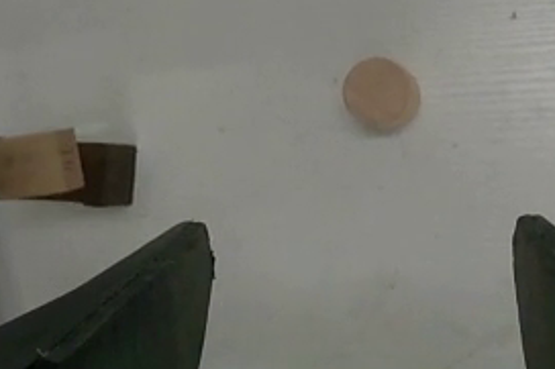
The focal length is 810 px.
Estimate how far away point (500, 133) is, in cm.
36.3
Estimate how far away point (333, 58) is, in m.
0.379
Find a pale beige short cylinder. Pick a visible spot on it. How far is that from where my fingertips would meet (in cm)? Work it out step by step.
Where the fingertips would meet: pixel (361, 236), depth ≈ 14.9 cm
Pale beige short cylinder: pixel (382, 96), depth ≈ 34.4 cm
Forward = object depth - fingertip depth = 34.4 - 14.9 = 19.5 cm
Right of the fingertips ≈ 0.2 cm
Down from the fingertips ≈ -3.4 cm
Straight-line distance = √(forward² + right² + down²) = √(19.5² + 0.2² + (-3.4)²) = 19.8 cm
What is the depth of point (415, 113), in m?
0.369
